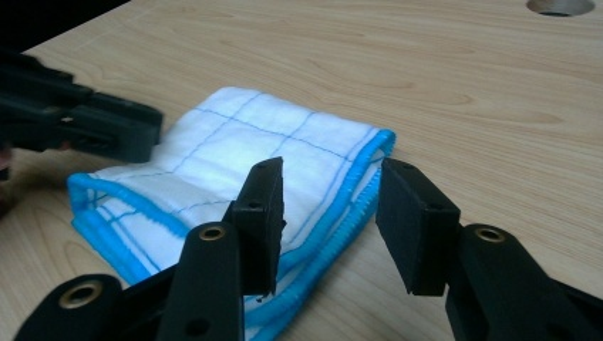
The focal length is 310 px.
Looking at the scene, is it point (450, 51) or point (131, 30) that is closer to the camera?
point (450, 51)

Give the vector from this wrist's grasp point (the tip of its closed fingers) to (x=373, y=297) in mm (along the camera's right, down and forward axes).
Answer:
(23, 50, 23)

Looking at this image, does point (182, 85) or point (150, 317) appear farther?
point (182, 85)

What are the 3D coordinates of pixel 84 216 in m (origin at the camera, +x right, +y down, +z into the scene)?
(-0.119, 0.026, 0.169)

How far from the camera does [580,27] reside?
248mm

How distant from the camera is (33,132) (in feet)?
0.526

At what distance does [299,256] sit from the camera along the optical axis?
0.136m

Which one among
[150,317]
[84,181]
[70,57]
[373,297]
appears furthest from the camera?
[70,57]

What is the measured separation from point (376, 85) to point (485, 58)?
8.9 cm

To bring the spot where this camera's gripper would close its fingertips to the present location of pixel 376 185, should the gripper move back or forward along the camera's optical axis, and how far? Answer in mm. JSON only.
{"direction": "forward", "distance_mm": 43}

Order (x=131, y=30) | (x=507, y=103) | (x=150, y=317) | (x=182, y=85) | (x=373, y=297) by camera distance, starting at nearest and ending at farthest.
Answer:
1. (x=150, y=317)
2. (x=373, y=297)
3. (x=507, y=103)
4. (x=182, y=85)
5. (x=131, y=30)

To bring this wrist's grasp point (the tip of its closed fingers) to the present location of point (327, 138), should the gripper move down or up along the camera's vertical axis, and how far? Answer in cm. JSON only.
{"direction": "up", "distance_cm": 2.4}

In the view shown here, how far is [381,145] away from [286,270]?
8.1 centimetres

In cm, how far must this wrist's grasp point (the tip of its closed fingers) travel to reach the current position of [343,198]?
4.1

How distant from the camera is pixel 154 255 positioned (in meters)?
0.127

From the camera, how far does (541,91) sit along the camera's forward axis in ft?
0.675

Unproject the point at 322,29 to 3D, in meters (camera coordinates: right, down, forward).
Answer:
(0.022, -0.145, 0.317)

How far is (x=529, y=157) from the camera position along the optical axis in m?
0.172

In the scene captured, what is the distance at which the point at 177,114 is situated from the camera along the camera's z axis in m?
0.254

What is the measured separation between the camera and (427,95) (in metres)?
0.220

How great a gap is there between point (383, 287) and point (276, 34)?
278mm

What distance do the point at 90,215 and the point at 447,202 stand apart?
0.177 metres

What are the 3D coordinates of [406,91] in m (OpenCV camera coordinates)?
(0.077, -0.058, 0.227)

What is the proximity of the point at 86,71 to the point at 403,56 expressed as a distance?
0.334 meters

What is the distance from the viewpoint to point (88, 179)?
16.0 centimetres

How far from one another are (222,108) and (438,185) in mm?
142

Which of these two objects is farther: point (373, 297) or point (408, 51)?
point (408, 51)
